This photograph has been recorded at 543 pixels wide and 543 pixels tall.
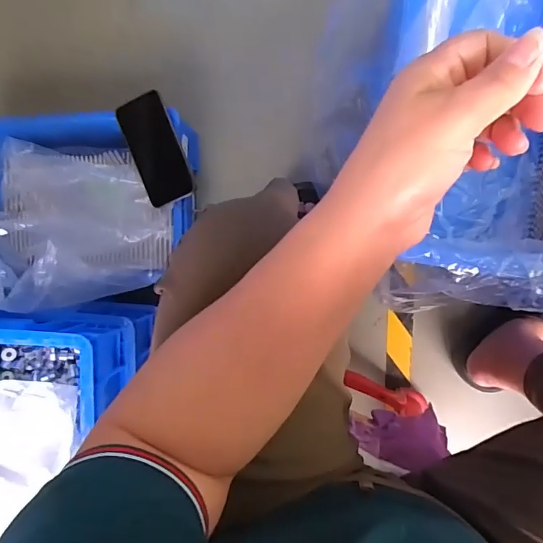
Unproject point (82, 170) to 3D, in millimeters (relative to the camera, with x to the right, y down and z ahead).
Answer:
(-279, -149, 636)

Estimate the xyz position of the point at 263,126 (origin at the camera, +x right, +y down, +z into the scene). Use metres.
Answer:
(-0.019, -0.358, 1.061)

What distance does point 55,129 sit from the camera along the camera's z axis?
0.766m

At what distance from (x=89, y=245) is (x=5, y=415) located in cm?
24.6

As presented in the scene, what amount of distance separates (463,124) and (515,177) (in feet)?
1.201

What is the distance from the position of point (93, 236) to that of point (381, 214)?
531mm

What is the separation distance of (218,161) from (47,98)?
1.223 ft

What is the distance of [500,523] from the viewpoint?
1.160 ft

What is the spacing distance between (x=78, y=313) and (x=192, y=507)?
16.15 inches

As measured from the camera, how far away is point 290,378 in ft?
0.866

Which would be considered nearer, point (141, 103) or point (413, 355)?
point (141, 103)

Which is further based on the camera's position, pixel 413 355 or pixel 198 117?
pixel 198 117

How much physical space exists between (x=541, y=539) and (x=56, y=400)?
483mm

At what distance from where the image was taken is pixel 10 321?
50.8 centimetres

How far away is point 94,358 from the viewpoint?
49.0 centimetres

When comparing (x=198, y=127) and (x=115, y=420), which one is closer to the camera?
(x=115, y=420)

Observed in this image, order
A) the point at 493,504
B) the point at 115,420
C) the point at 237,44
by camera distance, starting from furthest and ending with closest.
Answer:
1. the point at 237,44
2. the point at 493,504
3. the point at 115,420

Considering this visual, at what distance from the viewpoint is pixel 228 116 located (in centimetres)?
100.9

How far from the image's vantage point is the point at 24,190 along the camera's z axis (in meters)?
0.709

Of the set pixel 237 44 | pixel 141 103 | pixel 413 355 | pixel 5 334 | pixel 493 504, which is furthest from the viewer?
pixel 237 44

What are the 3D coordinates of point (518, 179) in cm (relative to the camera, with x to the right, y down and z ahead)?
(28.8, -10.7, 50.1)

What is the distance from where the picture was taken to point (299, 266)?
0.734 feet

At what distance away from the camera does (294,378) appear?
265 millimetres
